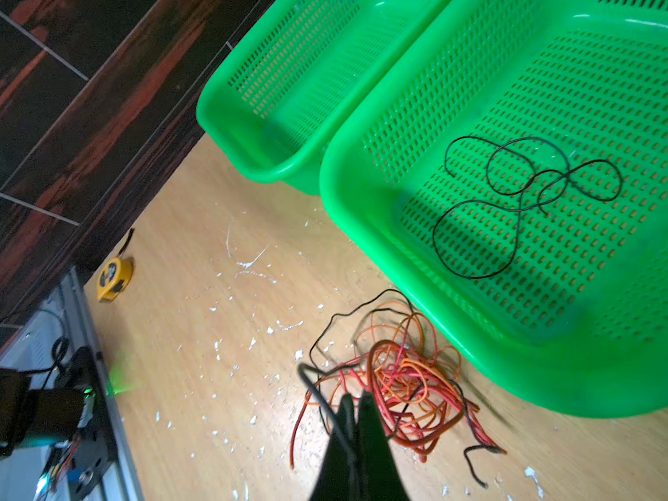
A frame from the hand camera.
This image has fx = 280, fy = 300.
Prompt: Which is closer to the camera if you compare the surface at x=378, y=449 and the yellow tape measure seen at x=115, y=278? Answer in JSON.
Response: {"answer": "surface at x=378, y=449"}

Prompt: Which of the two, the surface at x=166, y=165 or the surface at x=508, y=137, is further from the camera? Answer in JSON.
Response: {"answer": "surface at x=166, y=165"}

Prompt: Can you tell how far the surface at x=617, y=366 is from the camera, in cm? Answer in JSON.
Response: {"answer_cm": 12.4}

